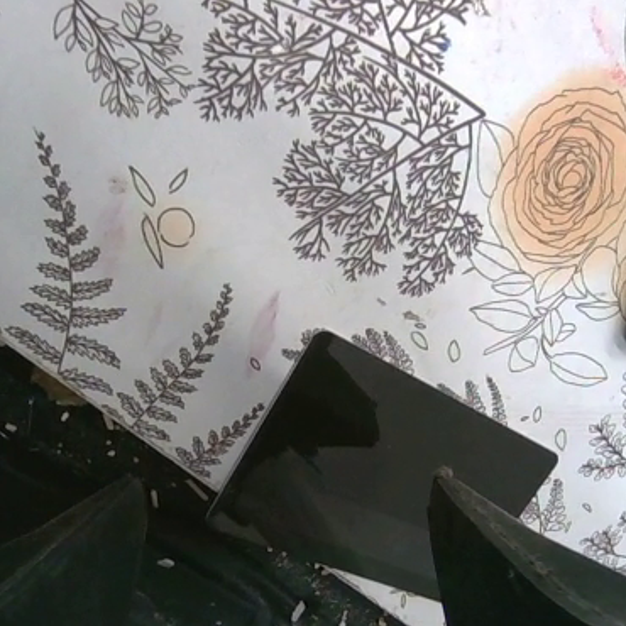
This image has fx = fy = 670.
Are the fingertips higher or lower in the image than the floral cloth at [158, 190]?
Lower.
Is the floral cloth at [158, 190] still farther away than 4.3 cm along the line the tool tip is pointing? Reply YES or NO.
NO.
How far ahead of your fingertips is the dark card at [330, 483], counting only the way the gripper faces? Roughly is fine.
Approx. 1 cm.
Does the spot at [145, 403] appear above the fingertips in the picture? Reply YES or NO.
YES.
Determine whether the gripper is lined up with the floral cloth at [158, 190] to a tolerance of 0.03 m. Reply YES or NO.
NO.
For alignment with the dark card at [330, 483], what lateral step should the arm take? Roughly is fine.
Right by 1 cm.
